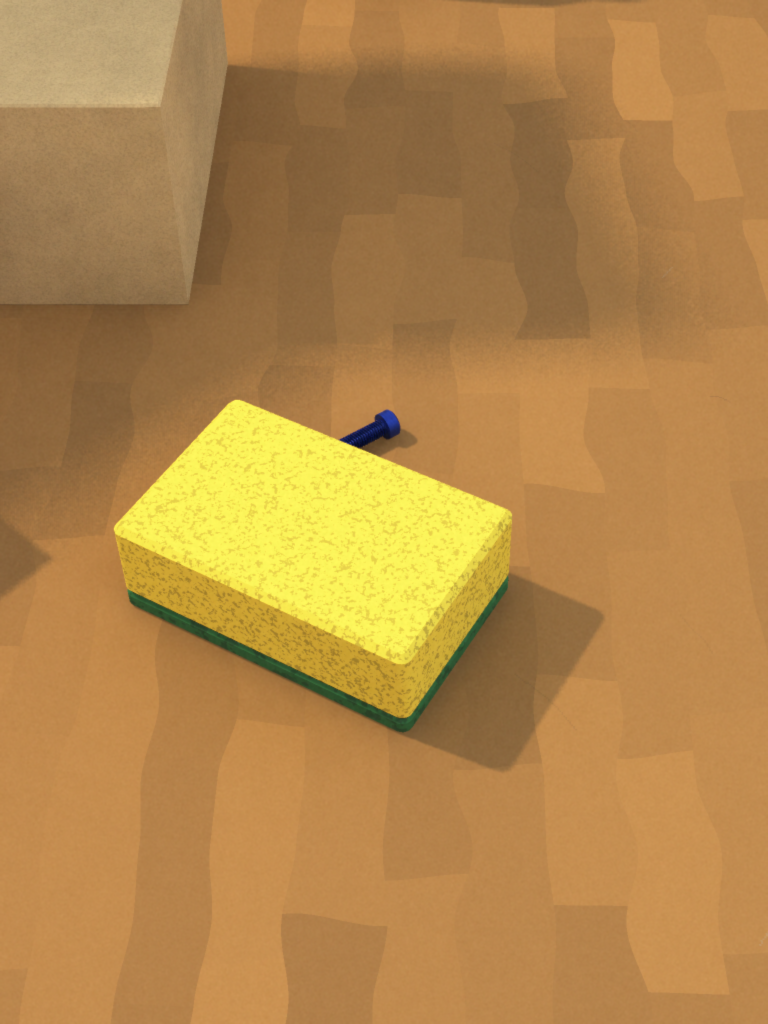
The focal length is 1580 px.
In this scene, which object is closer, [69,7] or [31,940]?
[31,940]

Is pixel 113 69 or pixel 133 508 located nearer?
pixel 133 508

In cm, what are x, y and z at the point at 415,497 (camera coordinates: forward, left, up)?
(46.4, -0.9, 0.4)

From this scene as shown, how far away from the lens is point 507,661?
1.531 feet

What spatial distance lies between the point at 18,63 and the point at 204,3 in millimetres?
108

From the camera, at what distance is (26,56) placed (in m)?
0.536

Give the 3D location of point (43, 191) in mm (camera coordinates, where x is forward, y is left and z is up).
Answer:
(541, 116, 110)

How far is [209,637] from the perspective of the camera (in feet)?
1.544

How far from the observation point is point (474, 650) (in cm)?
46.9

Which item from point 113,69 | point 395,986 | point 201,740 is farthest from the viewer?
point 113,69

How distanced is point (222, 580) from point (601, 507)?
0.132 metres

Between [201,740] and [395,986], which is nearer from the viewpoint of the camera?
[395,986]

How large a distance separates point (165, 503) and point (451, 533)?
0.277ft

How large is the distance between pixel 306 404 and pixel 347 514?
0.092 metres

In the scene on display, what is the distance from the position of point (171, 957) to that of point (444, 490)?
0.153m

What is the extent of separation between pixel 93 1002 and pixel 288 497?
15.1 centimetres

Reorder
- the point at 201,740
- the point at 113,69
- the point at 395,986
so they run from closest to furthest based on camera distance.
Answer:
the point at 395,986
the point at 201,740
the point at 113,69

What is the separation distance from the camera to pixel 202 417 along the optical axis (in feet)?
1.766

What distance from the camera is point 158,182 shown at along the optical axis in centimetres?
53.7

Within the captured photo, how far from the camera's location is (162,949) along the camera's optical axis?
407mm

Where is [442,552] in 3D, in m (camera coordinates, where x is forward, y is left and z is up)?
(0.449, -0.017, -0.012)

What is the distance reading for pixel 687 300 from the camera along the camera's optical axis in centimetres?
57.5

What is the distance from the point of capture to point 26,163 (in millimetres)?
533
